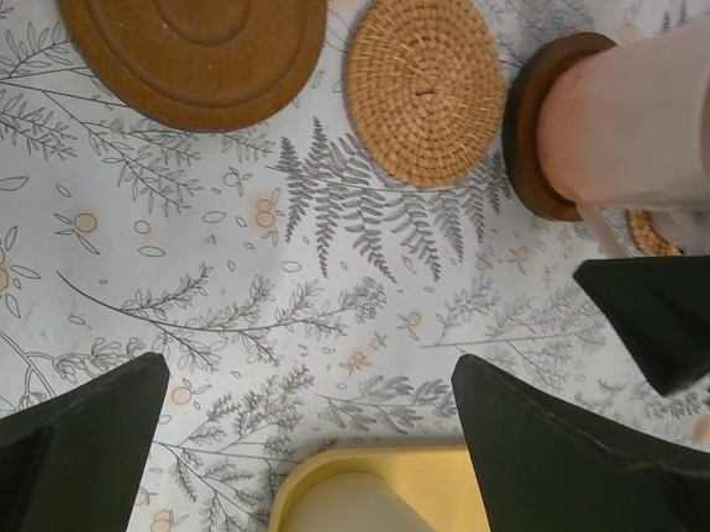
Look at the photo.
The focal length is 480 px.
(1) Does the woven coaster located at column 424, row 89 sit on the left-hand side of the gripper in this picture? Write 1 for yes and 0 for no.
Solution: 0
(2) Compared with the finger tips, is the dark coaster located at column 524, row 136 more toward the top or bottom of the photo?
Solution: The dark coaster located at column 524, row 136 is closer to the top edge than the finger tips.
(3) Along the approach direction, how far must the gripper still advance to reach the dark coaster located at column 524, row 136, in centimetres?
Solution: Still 16.4 cm.
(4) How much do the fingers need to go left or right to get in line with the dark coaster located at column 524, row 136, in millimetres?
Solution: Close to 120 mm to the right.
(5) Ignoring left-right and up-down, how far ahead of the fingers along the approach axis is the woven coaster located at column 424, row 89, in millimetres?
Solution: I'd say 159 mm.
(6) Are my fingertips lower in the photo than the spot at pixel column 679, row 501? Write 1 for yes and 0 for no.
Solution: 0.
